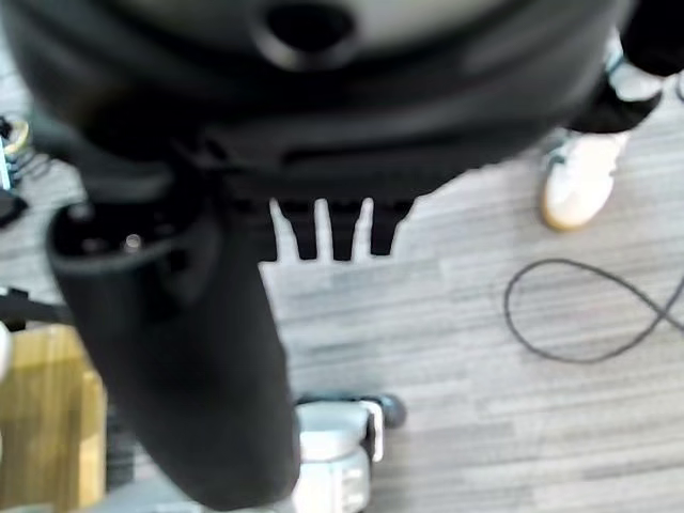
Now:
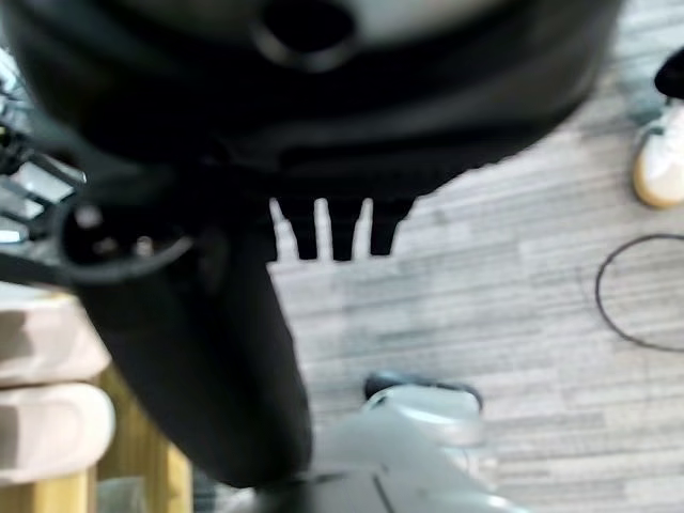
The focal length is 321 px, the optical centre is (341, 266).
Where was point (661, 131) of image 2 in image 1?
[562, 160]
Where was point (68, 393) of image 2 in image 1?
out of view
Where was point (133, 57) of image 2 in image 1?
on the gripper
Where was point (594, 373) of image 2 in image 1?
[505, 383]
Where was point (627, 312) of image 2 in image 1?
[533, 326]
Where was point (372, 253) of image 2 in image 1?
on the gripper
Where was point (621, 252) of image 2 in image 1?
[528, 271]
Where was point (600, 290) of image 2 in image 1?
[509, 305]
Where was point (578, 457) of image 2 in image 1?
[490, 465]
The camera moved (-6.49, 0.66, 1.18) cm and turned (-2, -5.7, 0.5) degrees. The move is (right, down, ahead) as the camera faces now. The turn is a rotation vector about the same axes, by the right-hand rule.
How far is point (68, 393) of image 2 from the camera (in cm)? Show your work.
Same point in image 1: out of view, so can't triangulate
Estimated depth: about 35.2 cm
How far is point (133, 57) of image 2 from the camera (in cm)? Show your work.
Same point in image 1: it moves with the camera, so can't triangulate
Estimated depth: about 4.4 cm
